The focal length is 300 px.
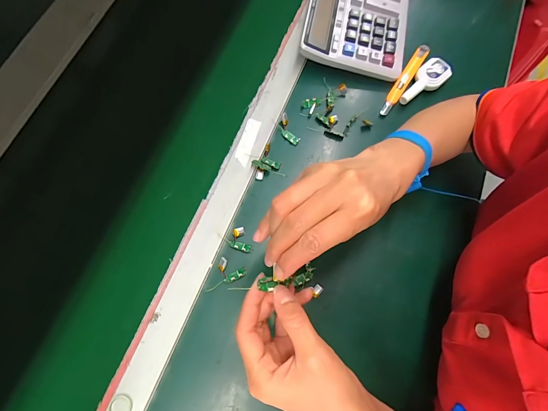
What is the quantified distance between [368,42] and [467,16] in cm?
26.1

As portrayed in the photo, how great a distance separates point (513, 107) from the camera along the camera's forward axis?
0.298 metres

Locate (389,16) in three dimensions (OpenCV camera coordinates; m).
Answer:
(0.174, -0.284, 0.465)

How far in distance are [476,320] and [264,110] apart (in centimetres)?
35.2

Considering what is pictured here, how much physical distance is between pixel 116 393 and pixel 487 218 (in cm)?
47.7

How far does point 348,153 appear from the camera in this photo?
0.431 metres

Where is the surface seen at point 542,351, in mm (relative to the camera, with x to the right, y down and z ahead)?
(173, 95, 189)

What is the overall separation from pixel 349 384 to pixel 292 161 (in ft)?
0.934

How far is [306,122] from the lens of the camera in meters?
0.441

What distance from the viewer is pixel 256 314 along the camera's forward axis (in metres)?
0.226

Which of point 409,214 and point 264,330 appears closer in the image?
point 264,330

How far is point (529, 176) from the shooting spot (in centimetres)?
28.2

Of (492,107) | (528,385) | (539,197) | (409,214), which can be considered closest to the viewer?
(528,385)

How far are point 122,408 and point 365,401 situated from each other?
270 mm

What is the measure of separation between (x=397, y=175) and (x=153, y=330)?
0.317m

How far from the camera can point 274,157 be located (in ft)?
1.365

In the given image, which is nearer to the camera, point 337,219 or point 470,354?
point 337,219

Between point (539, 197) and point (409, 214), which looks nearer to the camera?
point (539, 197)

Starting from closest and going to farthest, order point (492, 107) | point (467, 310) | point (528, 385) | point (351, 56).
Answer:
point (528, 385) < point (467, 310) < point (492, 107) < point (351, 56)

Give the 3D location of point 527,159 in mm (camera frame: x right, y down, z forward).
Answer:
(237, -42, 283)

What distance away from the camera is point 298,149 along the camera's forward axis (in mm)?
424

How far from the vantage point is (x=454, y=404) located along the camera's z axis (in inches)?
9.61

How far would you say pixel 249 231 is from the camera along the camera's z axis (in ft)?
1.251
